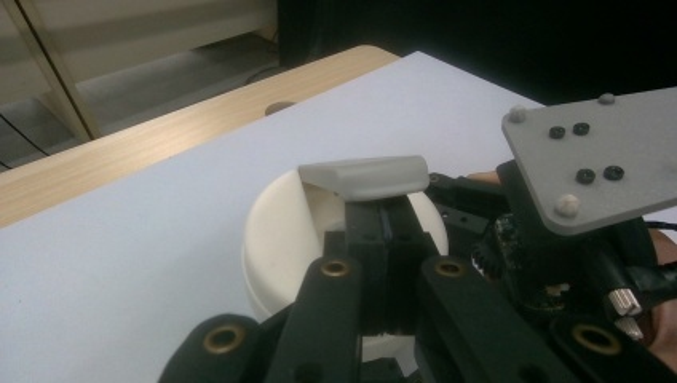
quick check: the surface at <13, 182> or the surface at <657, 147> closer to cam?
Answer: the surface at <657, 147>
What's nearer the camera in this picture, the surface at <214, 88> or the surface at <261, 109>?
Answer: the surface at <261, 109>
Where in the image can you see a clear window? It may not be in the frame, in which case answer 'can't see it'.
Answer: can't see it
